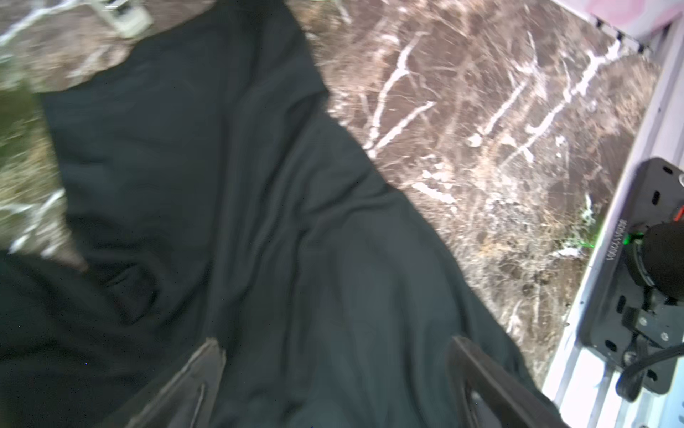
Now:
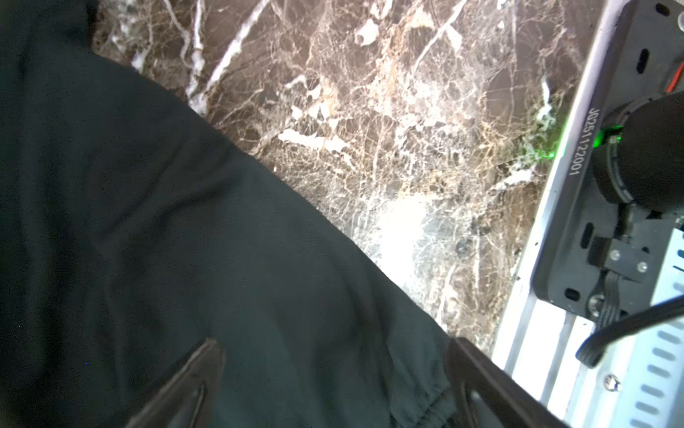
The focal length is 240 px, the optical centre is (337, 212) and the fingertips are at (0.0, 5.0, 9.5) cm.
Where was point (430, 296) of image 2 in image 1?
[501, 319]
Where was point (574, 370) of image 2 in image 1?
[614, 417]
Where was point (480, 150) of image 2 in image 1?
[542, 226]
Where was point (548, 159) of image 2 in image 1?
[590, 246]
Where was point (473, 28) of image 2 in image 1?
[540, 152]
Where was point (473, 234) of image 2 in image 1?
[535, 282]
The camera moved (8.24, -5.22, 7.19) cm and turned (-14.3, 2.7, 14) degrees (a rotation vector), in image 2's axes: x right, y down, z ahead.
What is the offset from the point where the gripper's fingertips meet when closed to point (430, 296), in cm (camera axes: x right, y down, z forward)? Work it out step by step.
Match in image 1: (501, 319)
Lens distortion: small
Without the rotation = (501, 319) rotated by (14.3, -2.7, -14) degrees = (489, 215)
Disparity in y = 215 - 296 = -81 px
Pixels from centre = 215 - 212 = 3 px
Depth = (focal length · move down - pixels from centre · move ahead) / disparity = (240 · (-5.22) - 3 · 7.19) / (-81) = (-1252.8 - 21.57) / (-81) = -1274.37 / (-81) = 15.7 cm
Right of the camera ≈ 6.2 cm
Down from the camera ≈ 5.2 cm
From the fingertips = (right, down, depth) - fingertips = (6.2, 5.2, 15.7) - (0.0, 5.0, 9.5) = (6.2, 0.2, 6.2) cm
Would closing now pinch that exact spot? no
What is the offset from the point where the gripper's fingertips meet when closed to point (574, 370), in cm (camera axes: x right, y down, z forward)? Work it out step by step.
Match in image 1: (614, 417)
Lens distortion: small
Without the rotation = (614, 417) rotated by (14.3, -2.7, -14) degrees = (585, 268)
Disparity in y = 268 - 370 = -102 px
Pixels from centre = 268 - 212 = 56 px
Depth = (focal length · move down - pixels from centre · move ahead) / disparity = (240 · (-5.22) - 56 · 7.19) / (-102) = (-1252.8 - 402.64) / (-102) = -1655.44 / (-102) = 16.2 cm
Right of the camera ≈ 16.2 cm
Down from the camera ≈ 10.0 cm
From the fingertips = (right, down, depth) - fingertips = (16.2, 10.0, 16.2) - (0.0, 5.0, 9.5) = (16.2, 5.0, 6.7) cm
Would closing now pinch that exact spot? no
